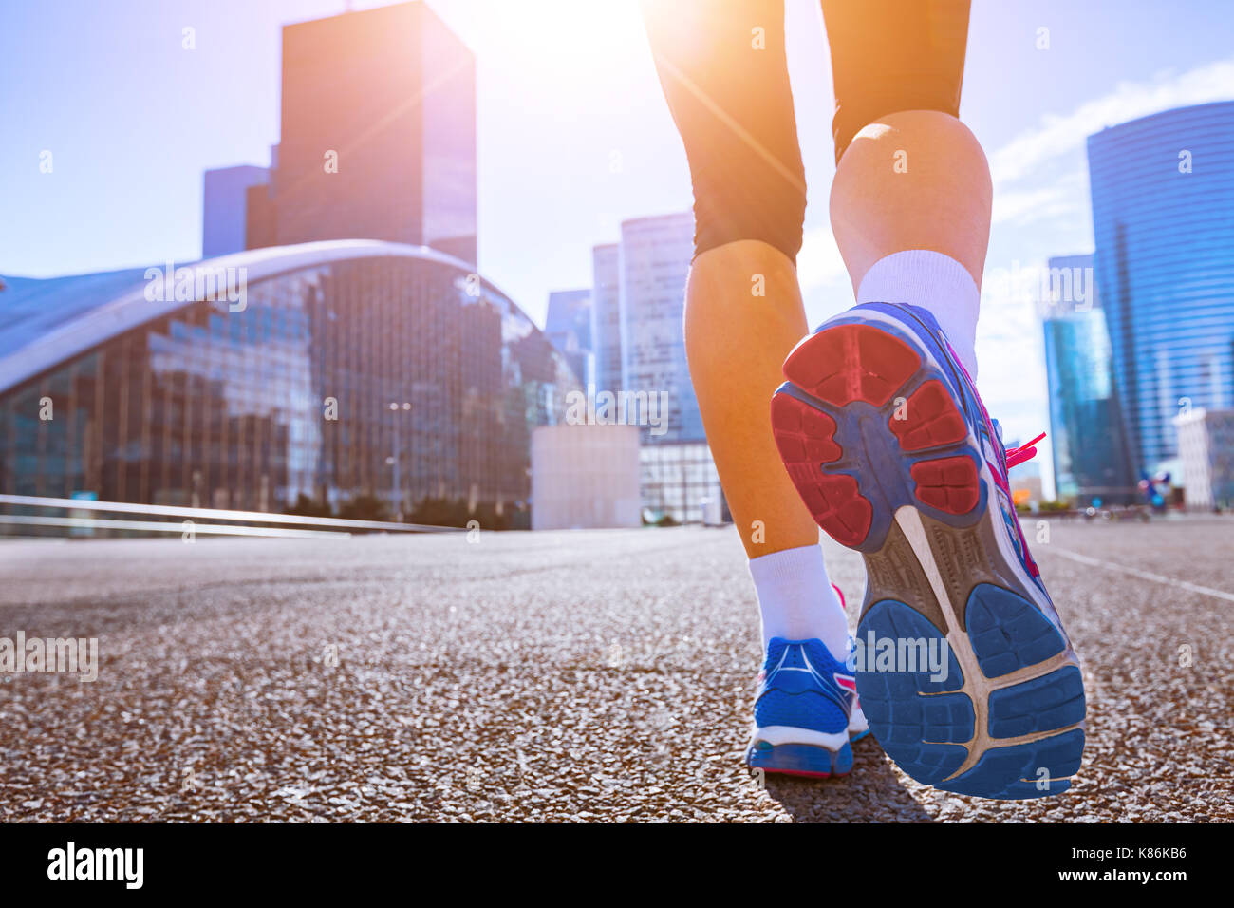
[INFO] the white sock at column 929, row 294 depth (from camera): 56 cm
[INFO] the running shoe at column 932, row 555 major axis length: 28 cm
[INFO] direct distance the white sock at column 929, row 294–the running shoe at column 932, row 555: 14 cm
